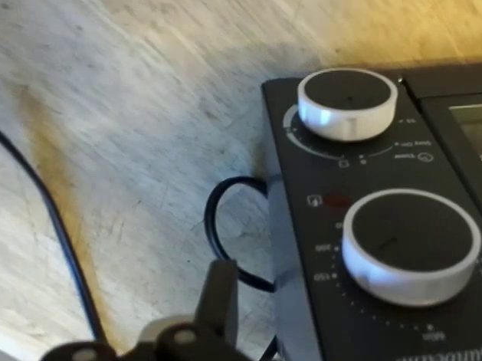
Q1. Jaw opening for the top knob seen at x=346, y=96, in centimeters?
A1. About 4.1 cm across.

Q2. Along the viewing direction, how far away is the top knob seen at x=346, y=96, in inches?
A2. Depth: 9.4 in.

